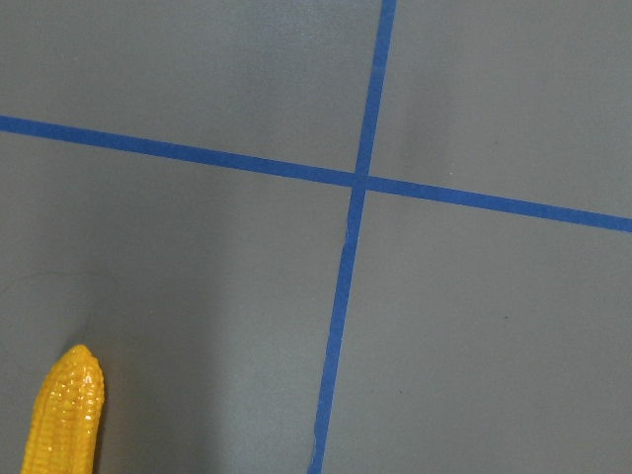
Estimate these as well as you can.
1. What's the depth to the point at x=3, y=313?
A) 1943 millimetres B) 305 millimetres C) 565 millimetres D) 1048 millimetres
B
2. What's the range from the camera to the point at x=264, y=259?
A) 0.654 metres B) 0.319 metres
B
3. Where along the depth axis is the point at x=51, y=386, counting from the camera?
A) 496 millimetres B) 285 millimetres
B
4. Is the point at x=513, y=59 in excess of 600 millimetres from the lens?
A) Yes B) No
B
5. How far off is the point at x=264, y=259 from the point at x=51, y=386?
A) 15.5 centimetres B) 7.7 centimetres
A
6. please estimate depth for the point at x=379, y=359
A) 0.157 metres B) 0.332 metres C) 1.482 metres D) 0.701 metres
B
